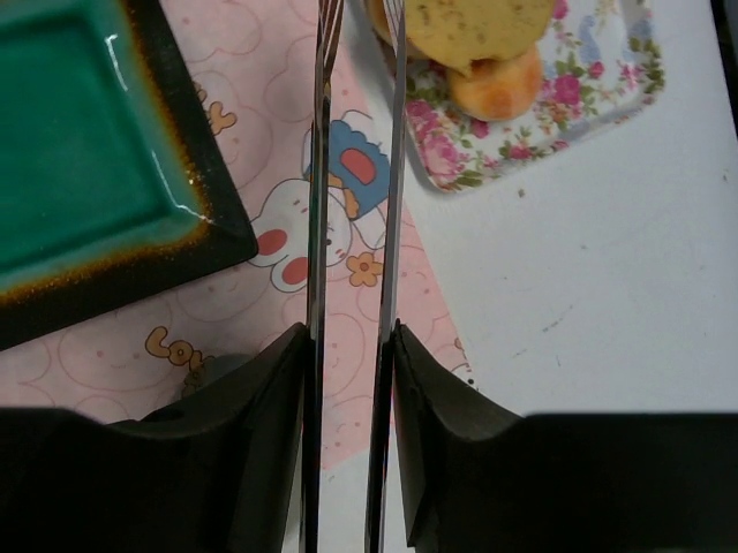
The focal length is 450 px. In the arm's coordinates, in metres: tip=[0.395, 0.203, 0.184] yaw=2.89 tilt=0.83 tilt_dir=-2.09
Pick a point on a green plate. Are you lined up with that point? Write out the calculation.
Green plate: pixel (121, 206)
Spot straight below the gripper: (292, 284)
Error right in the picture ≈ -0.102 m
Error up in the picture ≈ 0.049 m
Picture right, in the arm's axes = (cos(yaw), sin(yaw)) = (cos(2.89), sin(2.89)) = (-0.969, 0.249)
Picture up, in the arm's axes = (-sin(yaw), cos(yaw)) = (-0.249, -0.969)
Move = error right × picture right + error up × picture up = -0.102 × (-0.969, 0.249) + 0.049 × (-0.249, -0.969) = (0.087, -0.073) m
New position = tip + move = (0.395, 0.203) + (0.087, -0.073) = (0.482, 0.130) m
Length of the move = √(0.087² + (-0.073)²) = 0.114 m
Lined up (within 0.02 m)? 0.114 ≥ 0.02, so no
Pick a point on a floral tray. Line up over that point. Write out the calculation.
Floral tray: pixel (601, 52)
Spot straight below the gripper: (292, 284)
Error right in the picture ≈ 0.236 m
Error up in the picture ≈ 0.176 m
Picture right, in the arm's axes = (cos(yaw), sin(yaw)) = (cos(2.89), sin(2.89)) = (-0.969, 0.249)
Picture up, in the arm's axes = (-sin(yaw), cos(yaw)) = (-0.249, -0.969)
Move = error right × picture right + error up × picture up = 0.236 × (-0.969, 0.249) + 0.176 × (-0.249, -0.969) = (-0.273, -0.112) m
New position = tip + move = (0.395, 0.203) + (-0.273, -0.112) = (0.122, 0.091) m
Length of the move = √((-0.273)² + (-0.112)²) = 0.295 m
Lined up before the move (within 0.02 m)? 0.295 ≥ 0.02, so no
